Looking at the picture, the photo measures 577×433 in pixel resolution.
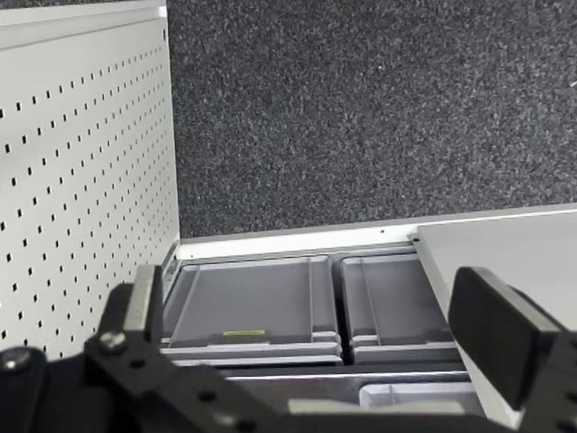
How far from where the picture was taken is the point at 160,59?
1.179m

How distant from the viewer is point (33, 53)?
1.929 ft

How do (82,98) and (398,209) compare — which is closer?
(82,98)

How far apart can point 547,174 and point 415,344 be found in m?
0.613

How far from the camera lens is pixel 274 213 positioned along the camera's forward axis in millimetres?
1443

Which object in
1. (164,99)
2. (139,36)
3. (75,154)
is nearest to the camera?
(75,154)

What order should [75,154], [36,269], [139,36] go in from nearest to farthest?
[36,269], [75,154], [139,36]

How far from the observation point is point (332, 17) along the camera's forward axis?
125.4 cm

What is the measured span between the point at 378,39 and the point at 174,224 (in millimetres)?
663

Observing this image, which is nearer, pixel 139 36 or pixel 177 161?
pixel 139 36

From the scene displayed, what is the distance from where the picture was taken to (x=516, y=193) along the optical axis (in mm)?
1417

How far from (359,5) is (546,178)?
24.21 inches

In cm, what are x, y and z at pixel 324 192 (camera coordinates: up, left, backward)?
(6.4, -8.9, -141.9)

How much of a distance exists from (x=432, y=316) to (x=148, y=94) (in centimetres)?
73.8

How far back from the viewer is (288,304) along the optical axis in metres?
1.201

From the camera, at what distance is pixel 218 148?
1.377m

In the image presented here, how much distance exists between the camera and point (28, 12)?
572 mm

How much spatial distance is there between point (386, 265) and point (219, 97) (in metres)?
0.585

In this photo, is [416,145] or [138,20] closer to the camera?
[138,20]

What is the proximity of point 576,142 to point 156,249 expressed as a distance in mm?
1008

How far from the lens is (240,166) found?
4.572 ft

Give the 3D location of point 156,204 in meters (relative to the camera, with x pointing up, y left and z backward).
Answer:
(0.028, 0.301, -1.177)

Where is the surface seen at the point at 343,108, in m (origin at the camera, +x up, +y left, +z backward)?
(0.263, -0.129, -1.334)
